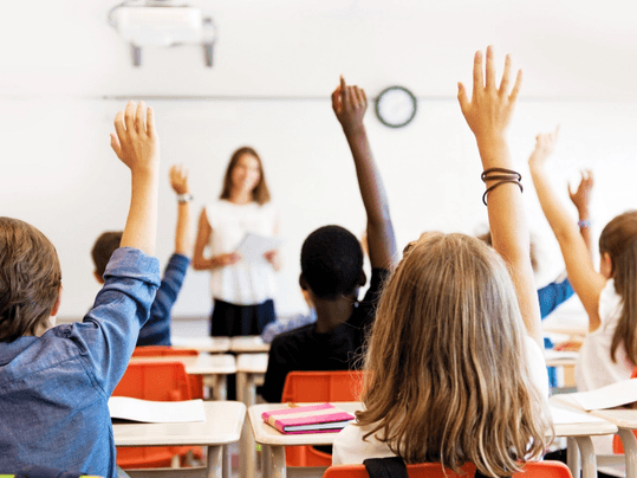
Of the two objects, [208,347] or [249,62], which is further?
[249,62]

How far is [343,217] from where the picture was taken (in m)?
5.01

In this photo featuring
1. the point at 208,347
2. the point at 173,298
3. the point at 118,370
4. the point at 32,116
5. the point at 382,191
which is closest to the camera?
the point at 118,370

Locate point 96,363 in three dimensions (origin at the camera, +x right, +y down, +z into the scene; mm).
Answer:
(-388, 218, 1186)

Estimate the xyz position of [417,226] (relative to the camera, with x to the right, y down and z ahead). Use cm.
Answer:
(76, -9, 509)

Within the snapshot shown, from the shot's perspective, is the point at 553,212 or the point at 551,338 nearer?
the point at 553,212

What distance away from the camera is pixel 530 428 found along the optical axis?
100cm

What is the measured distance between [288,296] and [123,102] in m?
1.86

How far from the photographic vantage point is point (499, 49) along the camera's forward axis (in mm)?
5225

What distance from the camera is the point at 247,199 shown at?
429 cm

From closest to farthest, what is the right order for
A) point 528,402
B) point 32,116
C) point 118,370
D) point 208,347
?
1. point 528,402
2. point 118,370
3. point 208,347
4. point 32,116

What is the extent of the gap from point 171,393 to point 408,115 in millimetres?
3432

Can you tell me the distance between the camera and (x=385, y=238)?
2023 millimetres

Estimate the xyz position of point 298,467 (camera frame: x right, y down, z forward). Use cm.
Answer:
(-5, 61, 180)

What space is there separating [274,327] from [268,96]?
230 centimetres

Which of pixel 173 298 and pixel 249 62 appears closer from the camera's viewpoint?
pixel 173 298

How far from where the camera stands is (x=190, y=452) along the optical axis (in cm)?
334

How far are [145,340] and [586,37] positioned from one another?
4152 millimetres

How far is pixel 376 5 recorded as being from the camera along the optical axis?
497 centimetres

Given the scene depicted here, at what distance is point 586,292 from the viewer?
2232 mm

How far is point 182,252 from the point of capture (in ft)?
8.55

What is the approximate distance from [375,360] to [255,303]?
305cm

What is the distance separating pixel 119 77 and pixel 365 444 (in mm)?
4439
